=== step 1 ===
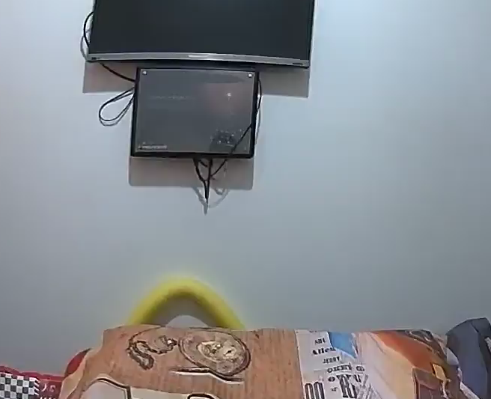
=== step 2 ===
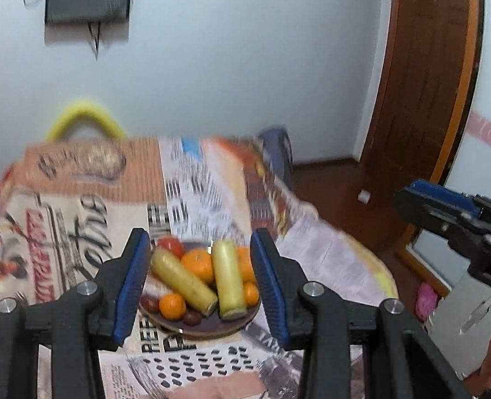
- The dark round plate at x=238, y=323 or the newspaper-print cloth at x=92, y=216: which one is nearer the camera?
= dark round plate
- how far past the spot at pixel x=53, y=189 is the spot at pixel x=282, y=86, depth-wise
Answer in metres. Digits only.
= 1.15
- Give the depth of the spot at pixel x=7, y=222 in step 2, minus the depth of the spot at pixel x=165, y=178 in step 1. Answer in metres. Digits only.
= -1.17
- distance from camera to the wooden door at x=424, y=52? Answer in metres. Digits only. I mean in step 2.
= 1.50
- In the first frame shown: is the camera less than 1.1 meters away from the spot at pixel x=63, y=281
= No
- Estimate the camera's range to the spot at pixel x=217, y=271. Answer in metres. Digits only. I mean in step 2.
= 0.37
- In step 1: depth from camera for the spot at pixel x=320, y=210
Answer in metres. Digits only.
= 1.57
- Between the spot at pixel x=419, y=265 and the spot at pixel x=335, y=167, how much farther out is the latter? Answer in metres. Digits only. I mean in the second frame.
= 1.02
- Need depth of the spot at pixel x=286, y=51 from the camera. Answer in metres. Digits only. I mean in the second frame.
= 1.50
